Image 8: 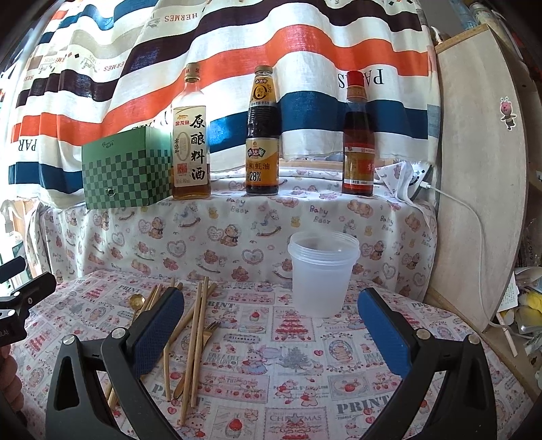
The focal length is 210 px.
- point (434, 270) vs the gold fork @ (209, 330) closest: the gold fork @ (209, 330)
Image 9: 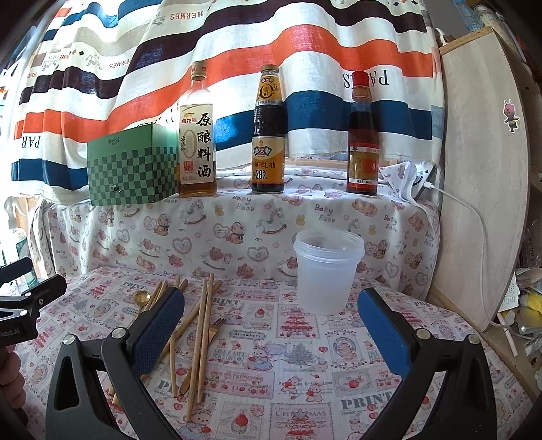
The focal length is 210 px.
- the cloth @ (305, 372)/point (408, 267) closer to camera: the cloth @ (305, 372)
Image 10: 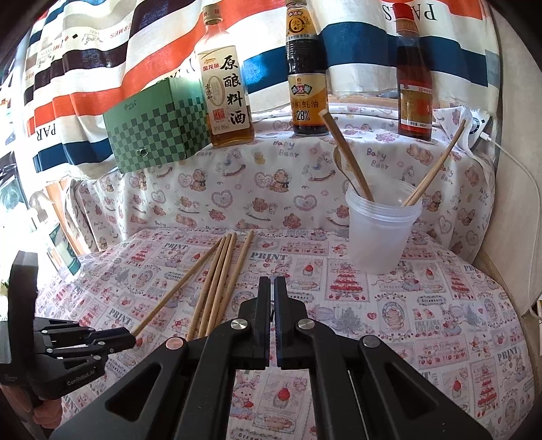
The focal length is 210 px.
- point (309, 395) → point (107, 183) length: 0.54m
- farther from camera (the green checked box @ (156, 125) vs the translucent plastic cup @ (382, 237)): the green checked box
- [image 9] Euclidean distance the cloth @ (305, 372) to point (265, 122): 0.36m
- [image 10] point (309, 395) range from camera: 0.13m
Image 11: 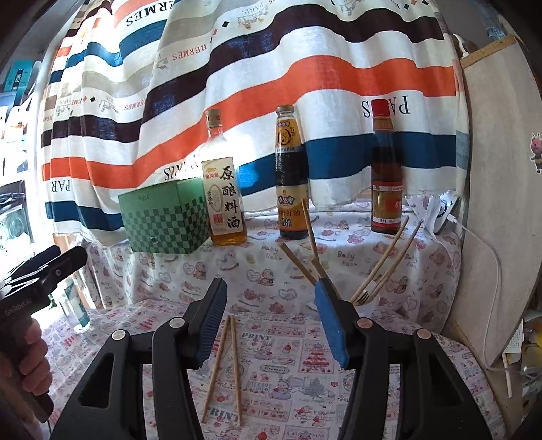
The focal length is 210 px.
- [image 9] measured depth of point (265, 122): 0.33m
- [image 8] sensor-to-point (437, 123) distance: 0.27m
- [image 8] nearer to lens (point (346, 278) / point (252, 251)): point (346, 278)
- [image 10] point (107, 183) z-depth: 0.37m
